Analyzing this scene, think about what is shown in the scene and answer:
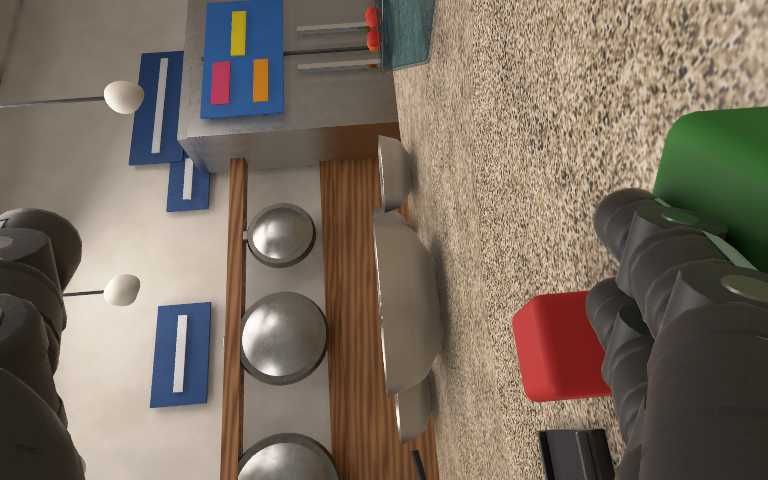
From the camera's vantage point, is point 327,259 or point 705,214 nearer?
point 705,214

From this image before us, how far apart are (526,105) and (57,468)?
0.447 metres

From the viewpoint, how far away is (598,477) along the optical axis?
33.4cm

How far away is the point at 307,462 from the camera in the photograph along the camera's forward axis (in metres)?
2.776

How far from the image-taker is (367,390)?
3.070 meters

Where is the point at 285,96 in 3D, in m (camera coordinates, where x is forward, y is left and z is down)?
(3.347, 0.672, -0.979)

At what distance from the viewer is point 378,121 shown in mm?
3272

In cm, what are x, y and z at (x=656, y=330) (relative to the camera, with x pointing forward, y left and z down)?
(10.3, -5.7, 1.9)

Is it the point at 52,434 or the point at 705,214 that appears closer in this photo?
the point at 52,434

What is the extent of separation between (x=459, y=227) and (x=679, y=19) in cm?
60.3

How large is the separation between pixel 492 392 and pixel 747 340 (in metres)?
0.646

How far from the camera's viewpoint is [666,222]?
12.3 centimetres

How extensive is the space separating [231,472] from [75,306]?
5.255 ft

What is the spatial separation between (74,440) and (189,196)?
171.6 centimetres

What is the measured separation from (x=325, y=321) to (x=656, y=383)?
310.3 cm

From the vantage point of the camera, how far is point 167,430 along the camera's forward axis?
3.043m

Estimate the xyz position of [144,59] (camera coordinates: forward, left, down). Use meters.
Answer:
(4.017, 1.960, -1.477)

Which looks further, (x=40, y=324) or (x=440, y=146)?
(x=440, y=146)

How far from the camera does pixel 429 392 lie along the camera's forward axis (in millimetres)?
1400

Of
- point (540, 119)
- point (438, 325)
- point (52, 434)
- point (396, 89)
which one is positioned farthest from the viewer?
point (396, 89)

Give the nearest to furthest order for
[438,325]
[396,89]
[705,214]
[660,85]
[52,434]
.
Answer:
[52,434] < [705,214] < [660,85] < [438,325] < [396,89]

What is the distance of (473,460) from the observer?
0.872 m

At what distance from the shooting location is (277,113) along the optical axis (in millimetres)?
3257
